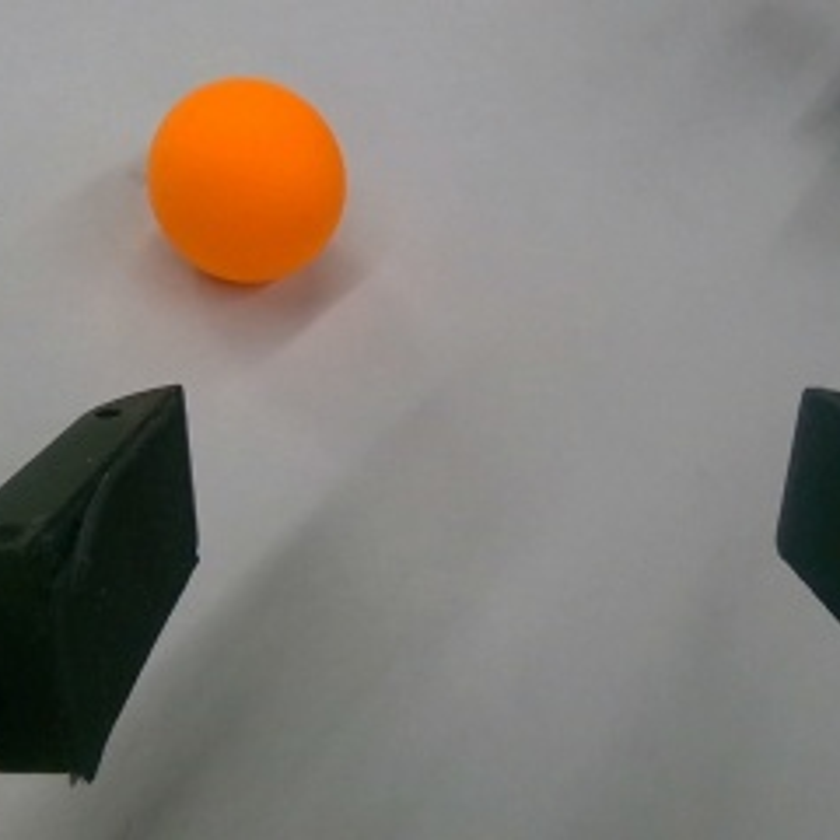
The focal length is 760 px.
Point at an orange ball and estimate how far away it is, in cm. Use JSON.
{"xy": [246, 173], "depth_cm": 14.3}
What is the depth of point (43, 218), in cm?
16.6
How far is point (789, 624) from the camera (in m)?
0.16
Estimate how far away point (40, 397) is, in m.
0.15
